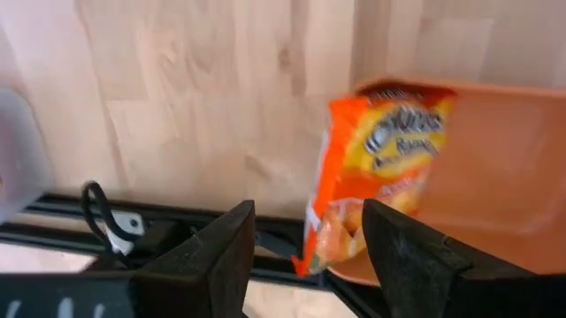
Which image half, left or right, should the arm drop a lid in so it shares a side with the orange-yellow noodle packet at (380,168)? right
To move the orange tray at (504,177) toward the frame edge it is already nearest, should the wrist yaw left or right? left
